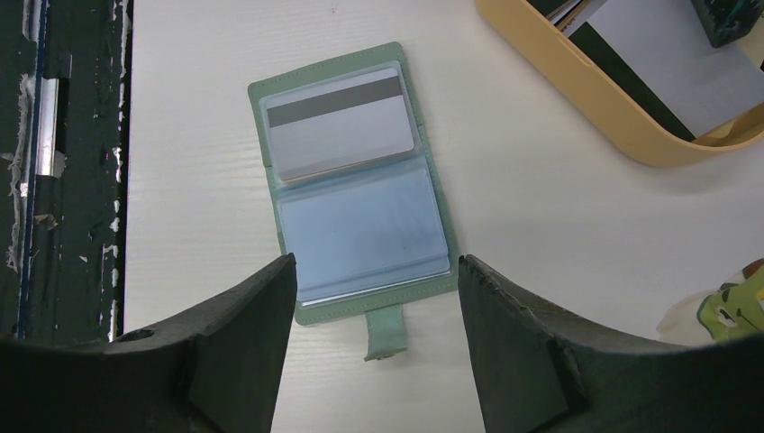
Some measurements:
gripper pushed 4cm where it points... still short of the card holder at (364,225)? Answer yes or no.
yes
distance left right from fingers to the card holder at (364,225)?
0.8cm left
